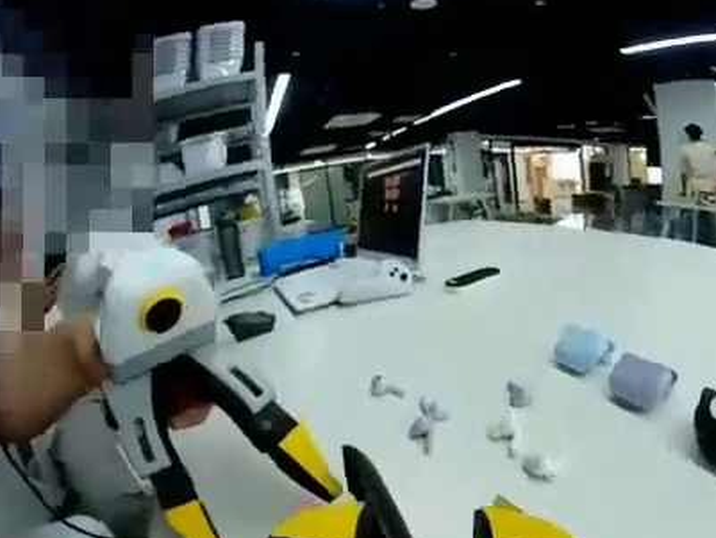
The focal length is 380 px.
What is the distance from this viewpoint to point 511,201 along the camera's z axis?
17.653 ft

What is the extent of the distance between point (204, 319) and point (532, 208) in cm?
578.2

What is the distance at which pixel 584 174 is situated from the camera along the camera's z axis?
15.843 feet

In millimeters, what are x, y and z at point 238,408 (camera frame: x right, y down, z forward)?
(-74, 79, 206)

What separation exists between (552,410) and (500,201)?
224.64 inches

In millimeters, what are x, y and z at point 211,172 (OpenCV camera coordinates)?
(-840, -561, 1986)

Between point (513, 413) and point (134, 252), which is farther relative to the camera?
point (513, 413)

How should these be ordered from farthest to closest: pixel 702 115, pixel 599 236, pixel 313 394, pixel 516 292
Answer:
pixel 702 115 → pixel 599 236 → pixel 516 292 → pixel 313 394

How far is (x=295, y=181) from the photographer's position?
5917 mm

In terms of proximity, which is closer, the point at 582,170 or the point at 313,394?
the point at 313,394

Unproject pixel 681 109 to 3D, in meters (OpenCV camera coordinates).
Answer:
(3.867, -2.293, 3.159)

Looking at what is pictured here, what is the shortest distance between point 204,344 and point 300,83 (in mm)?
4703

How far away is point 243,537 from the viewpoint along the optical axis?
18.3cm

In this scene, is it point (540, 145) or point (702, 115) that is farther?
point (540, 145)

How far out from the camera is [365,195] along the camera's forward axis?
0.97 meters

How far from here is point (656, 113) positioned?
145.11 inches

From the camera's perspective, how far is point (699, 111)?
288.6 centimetres

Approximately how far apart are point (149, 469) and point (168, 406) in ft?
0.20

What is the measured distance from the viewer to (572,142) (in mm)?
4917

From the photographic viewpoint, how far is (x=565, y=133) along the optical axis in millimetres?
4976

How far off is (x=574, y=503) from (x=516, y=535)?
12.9 cm

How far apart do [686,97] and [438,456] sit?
537.6cm

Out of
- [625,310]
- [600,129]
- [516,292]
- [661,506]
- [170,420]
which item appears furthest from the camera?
[600,129]
